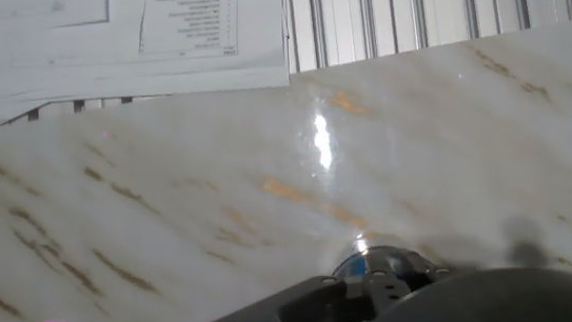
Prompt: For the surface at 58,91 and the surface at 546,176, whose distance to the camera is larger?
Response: My answer is the surface at 58,91.

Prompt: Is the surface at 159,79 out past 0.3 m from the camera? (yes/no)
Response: yes

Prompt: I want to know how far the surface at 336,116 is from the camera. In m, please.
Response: The surface at 336,116 sits about 0.412 m away.

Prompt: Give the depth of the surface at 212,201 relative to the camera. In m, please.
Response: It's 0.419 m away.

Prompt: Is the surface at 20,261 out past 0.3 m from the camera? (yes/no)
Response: yes

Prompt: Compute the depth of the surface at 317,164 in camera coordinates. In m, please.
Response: Close to 0.411 m.

